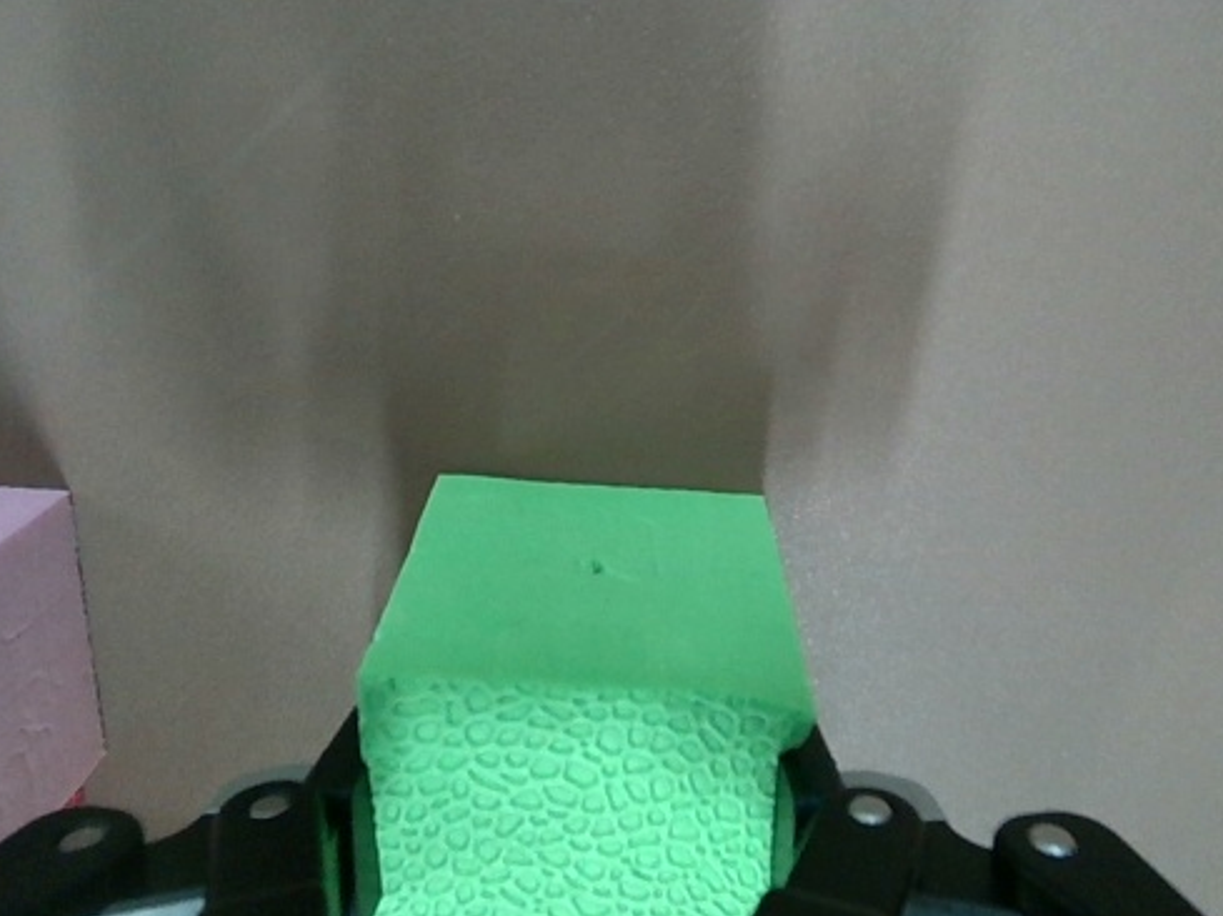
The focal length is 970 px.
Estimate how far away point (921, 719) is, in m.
0.195
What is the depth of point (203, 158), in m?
0.161
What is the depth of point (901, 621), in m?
0.188
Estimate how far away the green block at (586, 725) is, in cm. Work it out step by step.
Actual size ≈ 5.8 cm
Edges: (363, 727), (811, 724)
Apparent size = √((811 - 363)² + (727 - 724)²) = 448 px
Distance from the camera = focal length · actual size / apparent size = 970 · 5.8 / 448 = 12.6 cm
